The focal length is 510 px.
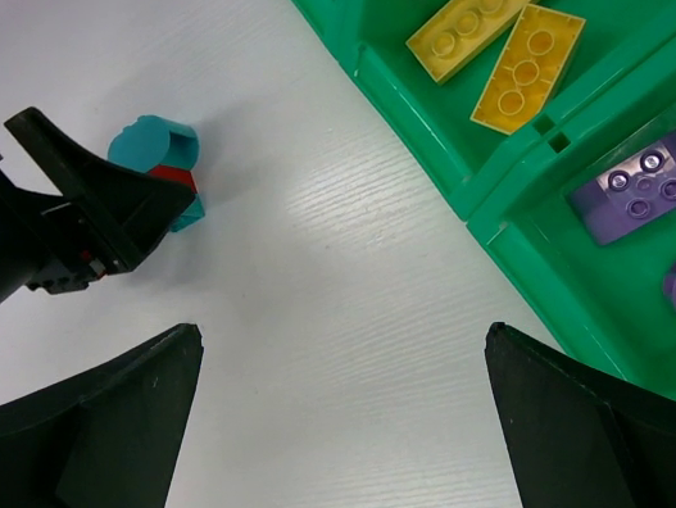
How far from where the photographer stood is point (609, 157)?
0.826 ft

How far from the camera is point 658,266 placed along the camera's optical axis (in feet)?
0.82

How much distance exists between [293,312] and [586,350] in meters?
0.18

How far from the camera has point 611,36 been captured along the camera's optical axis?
256 millimetres

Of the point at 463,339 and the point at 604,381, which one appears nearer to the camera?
the point at 604,381

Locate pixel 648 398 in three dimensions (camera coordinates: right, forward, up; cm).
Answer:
(5.5, 8.7, -2.5)

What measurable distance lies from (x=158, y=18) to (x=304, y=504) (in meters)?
0.38

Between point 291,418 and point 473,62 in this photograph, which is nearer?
point 473,62

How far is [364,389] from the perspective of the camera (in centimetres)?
32.0

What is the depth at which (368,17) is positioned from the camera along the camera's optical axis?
0.836ft

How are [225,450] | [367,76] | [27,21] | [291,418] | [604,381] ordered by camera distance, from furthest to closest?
1. [27,21]
2. [225,450]
3. [291,418]
4. [367,76]
5. [604,381]

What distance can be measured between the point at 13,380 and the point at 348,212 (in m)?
0.38

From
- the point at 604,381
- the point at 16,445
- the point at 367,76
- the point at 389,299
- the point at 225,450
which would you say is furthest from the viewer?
the point at 225,450

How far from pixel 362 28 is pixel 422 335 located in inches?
6.88

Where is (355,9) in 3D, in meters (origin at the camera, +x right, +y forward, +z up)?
(0.009, 0.252, 0.121)

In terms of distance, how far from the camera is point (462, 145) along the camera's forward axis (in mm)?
260

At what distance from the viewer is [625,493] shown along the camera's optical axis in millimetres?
73

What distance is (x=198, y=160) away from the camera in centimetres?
37.8

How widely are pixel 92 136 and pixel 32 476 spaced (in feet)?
1.35

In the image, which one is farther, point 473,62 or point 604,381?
point 473,62

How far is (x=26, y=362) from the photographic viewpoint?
0.47 meters

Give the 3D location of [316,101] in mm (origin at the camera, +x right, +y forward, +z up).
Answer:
(-14, 335, 100)

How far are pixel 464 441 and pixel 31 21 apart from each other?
0.51 meters
